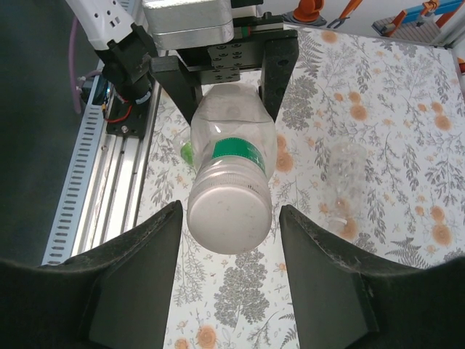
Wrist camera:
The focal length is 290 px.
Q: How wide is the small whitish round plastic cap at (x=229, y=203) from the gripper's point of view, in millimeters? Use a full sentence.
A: For the small whitish round plastic cap at (x=229, y=203), the width is 38 millimeters.
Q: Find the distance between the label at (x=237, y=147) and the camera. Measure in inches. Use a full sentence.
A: The camera is separated from the label at (x=237, y=147) by 6.3 inches.
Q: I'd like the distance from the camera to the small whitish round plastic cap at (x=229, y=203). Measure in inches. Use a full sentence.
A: The depth of the small whitish round plastic cap at (x=229, y=203) is 4.9 inches.
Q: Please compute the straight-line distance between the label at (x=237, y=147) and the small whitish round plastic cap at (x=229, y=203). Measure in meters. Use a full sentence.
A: Taking depth into account, the label at (x=237, y=147) and the small whitish round plastic cap at (x=229, y=203) are 0.044 meters apart.
